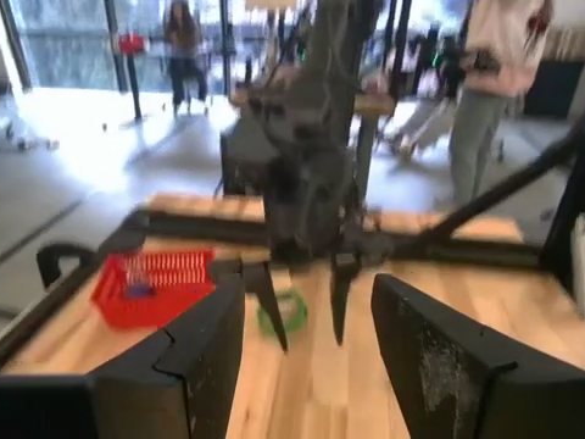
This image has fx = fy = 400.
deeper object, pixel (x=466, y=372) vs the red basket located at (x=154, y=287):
The red basket located at (x=154, y=287).
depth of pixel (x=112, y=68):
4669 millimeters.
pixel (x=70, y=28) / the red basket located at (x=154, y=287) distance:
5166 millimeters.
